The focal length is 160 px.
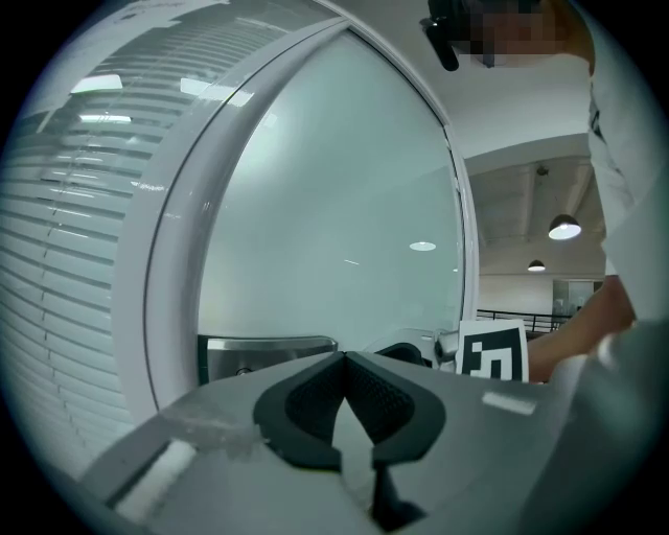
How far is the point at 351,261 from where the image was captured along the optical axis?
24.1 cm

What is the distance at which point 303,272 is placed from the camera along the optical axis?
0.633ft

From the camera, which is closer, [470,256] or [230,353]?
[230,353]

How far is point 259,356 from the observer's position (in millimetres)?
152

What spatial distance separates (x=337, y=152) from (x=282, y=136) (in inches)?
3.70

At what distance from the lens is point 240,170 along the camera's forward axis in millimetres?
143

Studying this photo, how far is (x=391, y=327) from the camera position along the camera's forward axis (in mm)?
301

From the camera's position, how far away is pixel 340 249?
0.228 m

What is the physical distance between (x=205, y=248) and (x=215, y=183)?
0.059 m

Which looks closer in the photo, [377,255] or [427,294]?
[377,255]

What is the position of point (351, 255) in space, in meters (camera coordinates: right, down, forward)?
(0.023, -0.022, 0.241)

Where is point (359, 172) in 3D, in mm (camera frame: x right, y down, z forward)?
(40, -174, 256)

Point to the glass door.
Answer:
[335, 210]

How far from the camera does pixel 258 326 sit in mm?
158

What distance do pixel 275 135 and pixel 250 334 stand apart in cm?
25.0

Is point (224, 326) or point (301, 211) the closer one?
point (224, 326)

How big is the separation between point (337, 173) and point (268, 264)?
0.175 meters

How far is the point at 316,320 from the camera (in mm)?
202
